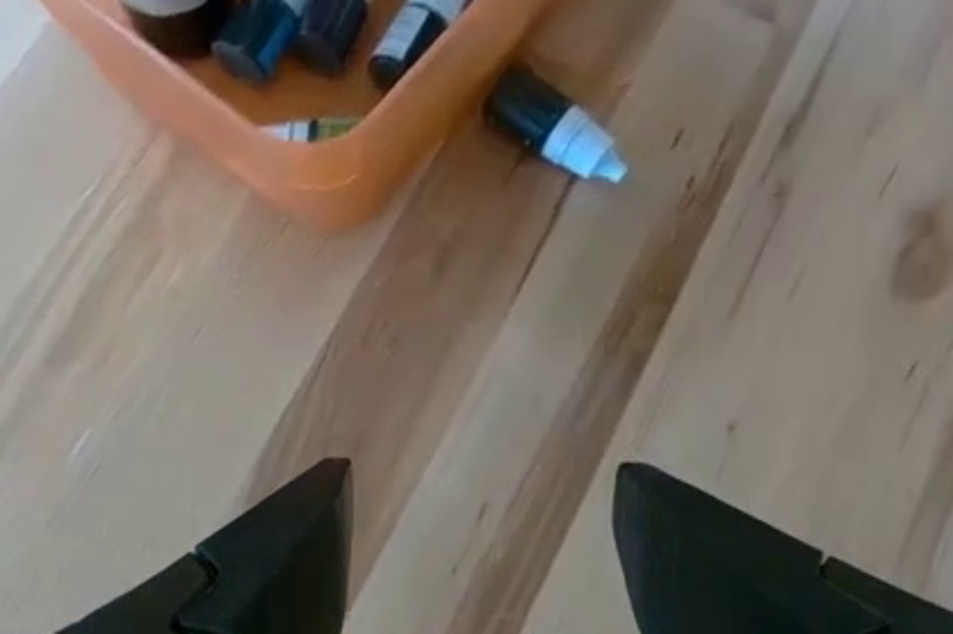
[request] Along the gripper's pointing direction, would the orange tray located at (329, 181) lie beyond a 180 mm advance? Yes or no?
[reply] No
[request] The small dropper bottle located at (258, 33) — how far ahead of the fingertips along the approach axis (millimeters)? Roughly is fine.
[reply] Around 149 mm
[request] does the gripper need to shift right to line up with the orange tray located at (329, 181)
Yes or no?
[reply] No
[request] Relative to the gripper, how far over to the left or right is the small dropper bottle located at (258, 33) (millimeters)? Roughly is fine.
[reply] 63 mm to the left
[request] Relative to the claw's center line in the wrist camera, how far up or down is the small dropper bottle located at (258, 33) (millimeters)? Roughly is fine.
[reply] 76 mm up
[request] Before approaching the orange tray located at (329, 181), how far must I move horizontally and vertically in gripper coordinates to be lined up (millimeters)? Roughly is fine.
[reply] 36 mm to the left / 37 mm up
